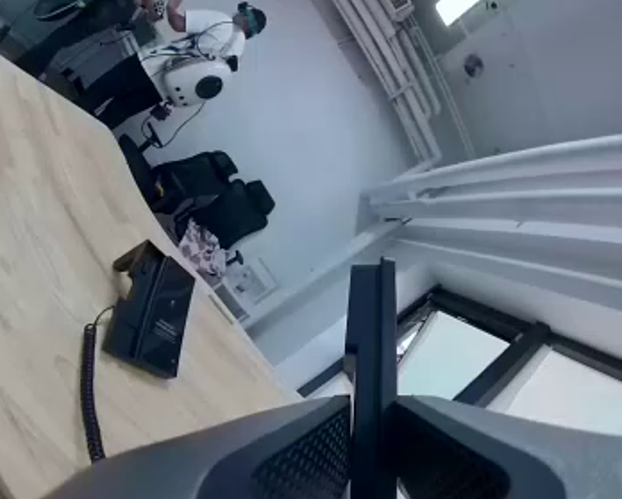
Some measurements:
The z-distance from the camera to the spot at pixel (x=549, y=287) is 88.2 cm.
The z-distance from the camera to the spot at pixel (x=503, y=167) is 100.0 cm.
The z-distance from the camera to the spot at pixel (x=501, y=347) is 117.1 cm.
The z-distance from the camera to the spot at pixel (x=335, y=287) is 236.2 cm.
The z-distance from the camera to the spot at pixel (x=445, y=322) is 170.9 cm.
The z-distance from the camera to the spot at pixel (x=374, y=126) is 278.5 cm.
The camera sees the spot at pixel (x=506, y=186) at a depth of 111.8 cm.
